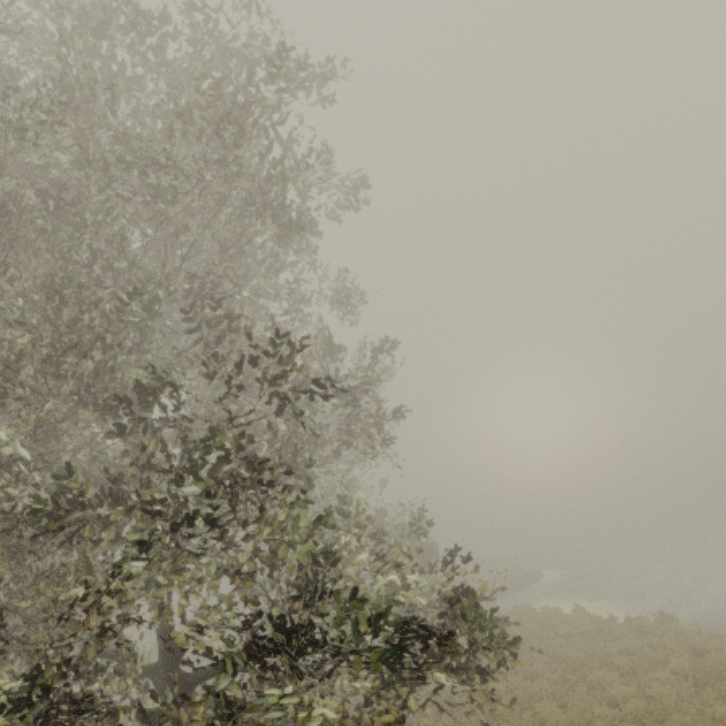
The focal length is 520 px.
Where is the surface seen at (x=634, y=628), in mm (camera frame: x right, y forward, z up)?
(9323, 18828, -9328)

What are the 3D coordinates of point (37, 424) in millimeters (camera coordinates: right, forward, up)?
(-4402, 6474, -832)

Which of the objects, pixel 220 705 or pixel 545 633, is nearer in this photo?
pixel 220 705

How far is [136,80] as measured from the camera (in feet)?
29.1

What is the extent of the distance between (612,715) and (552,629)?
1006 cm

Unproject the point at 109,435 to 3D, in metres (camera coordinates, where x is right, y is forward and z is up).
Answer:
(-3.02, 5.76, -0.86)

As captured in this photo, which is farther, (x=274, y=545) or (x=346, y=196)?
(x=346, y=196)

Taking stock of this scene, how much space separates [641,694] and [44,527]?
14746 mm

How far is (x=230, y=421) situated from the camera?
5642mm

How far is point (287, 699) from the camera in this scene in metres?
4.57

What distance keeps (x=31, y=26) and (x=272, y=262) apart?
5919 millimetres

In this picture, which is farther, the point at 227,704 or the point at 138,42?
the point at 138,42

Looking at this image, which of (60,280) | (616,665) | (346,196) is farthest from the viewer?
(616,665)

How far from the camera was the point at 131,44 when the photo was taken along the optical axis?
8445 millimetres

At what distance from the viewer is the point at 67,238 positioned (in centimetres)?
699

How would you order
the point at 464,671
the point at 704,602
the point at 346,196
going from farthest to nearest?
the point at 704,602 → the point at 346,196 → the point at 464,671

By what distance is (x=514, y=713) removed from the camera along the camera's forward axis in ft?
44.0

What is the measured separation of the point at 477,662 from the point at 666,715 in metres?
5.79

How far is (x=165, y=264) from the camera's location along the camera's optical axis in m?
7.22

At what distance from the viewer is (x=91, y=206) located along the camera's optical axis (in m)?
6.63
